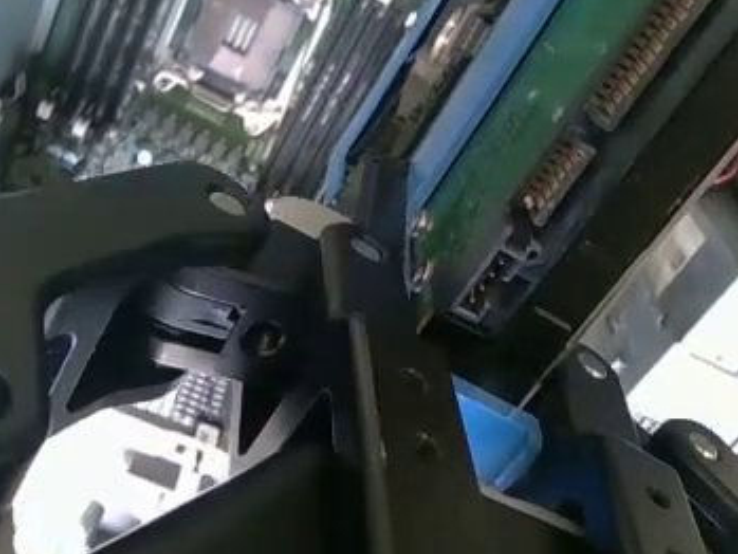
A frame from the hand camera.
Input: As seen in the photo, which lies farther from the camera: the spot at (483, 182) or the spot at (218, 271)?
Output: spot at (483, 182)
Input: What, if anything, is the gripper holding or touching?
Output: The gripper is close to the computer components, but it is not clear from this view whether it is holding or touching any of them.
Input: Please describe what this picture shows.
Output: The picture shows a black mechanical gripper in front of open computer hardware, including a drive with a green circuit board, blue rails and a blurred motherboard.
Input: So how far away from us is the disk at pixel (586, 98) in this picture? In cm, please. Just the number.
Output: 11.0
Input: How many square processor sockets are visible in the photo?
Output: One
Input: hey which is further back, the spot at (229, 324) or the spot at (100, 47)
Output: spot at (100, 47)
Input: From the camera, how far is the spot at (462, 333)? In cm, please. Just the number.
Output: 12.2
